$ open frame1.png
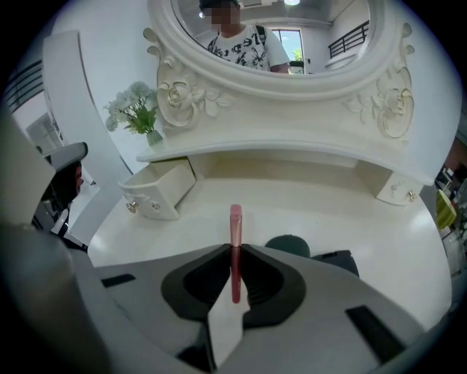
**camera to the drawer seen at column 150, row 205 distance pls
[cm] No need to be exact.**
Roughly 16 cm

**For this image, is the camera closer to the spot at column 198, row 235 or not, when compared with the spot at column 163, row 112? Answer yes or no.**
Yes

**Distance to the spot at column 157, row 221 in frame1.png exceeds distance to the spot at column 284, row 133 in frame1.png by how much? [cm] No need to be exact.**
Roughly 3 cm

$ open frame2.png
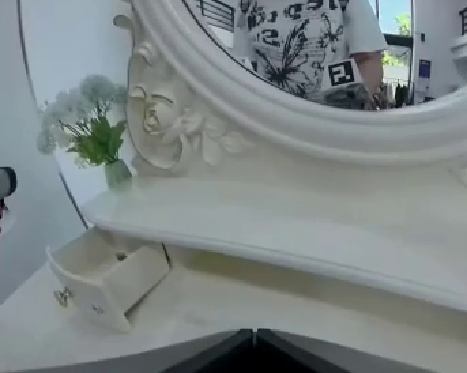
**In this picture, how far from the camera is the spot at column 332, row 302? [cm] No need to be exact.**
Roughly 19 cm

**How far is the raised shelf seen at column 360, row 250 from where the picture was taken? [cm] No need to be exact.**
Roughly 15 cm

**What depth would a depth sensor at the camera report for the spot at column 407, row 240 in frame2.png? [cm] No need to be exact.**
Roughly 15 cm

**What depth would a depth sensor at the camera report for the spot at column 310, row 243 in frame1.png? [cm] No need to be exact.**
Roughly 12 cm

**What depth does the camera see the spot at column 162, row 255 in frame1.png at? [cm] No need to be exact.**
Roughly 14 cm

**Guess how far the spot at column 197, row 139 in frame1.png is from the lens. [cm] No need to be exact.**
Roughly 20 cm

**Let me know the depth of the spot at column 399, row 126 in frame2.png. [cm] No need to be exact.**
Roughly 16 cm

